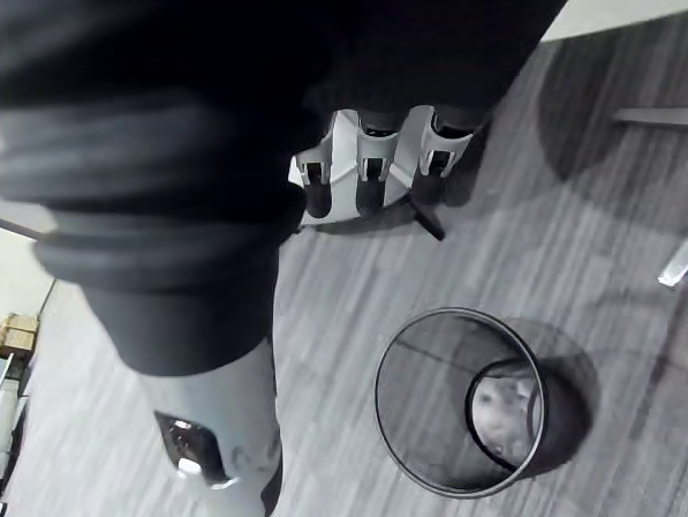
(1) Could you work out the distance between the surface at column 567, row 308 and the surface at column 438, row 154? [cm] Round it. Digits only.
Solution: 68
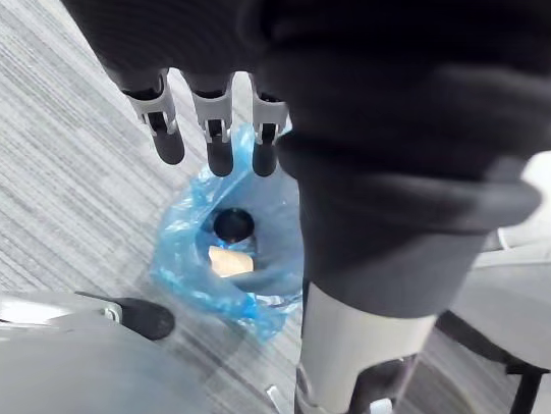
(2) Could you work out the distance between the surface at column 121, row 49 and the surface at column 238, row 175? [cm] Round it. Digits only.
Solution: 28
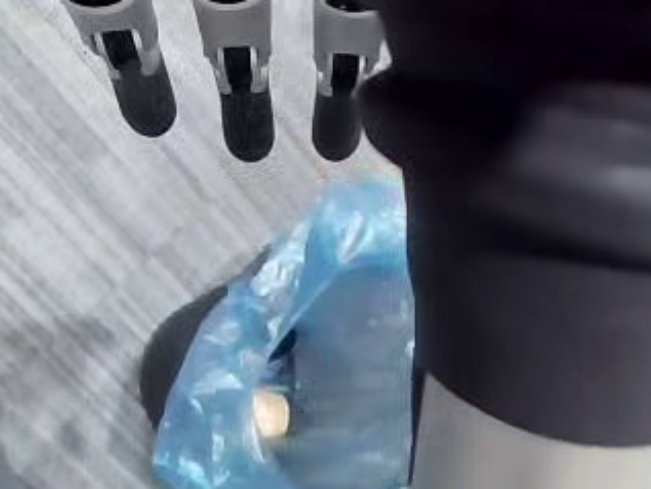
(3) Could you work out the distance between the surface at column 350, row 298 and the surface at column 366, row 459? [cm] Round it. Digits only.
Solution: 14
